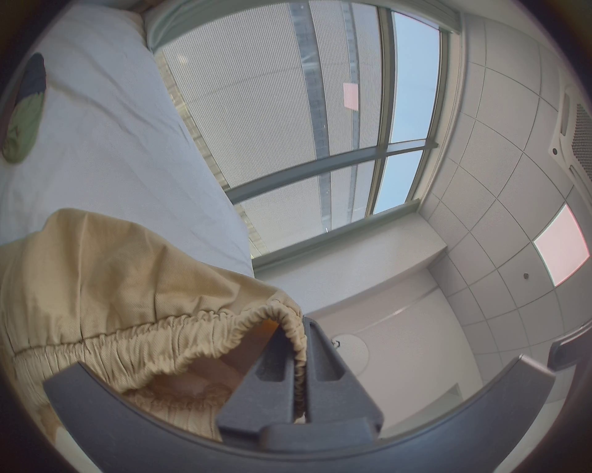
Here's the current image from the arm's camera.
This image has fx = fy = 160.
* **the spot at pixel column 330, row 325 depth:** 220.8 cm
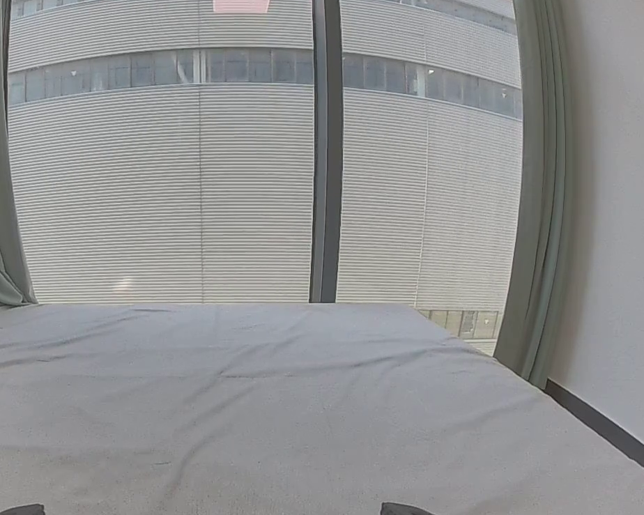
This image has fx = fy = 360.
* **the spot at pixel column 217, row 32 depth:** 142.1 cm
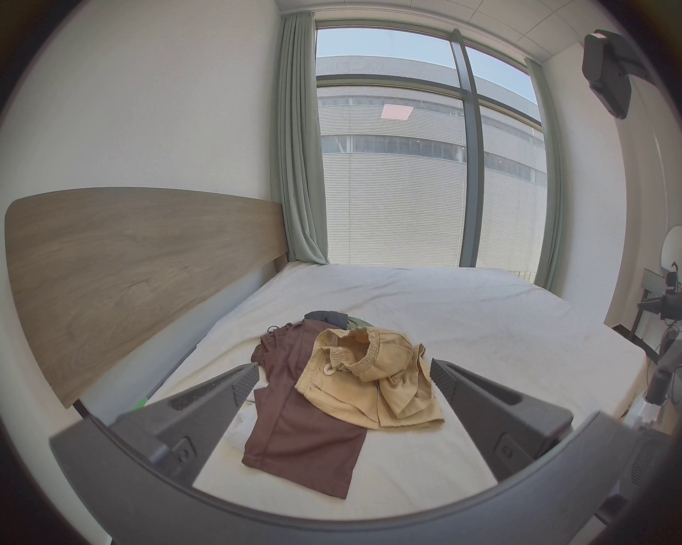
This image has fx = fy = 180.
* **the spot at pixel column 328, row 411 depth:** 29.1 cm
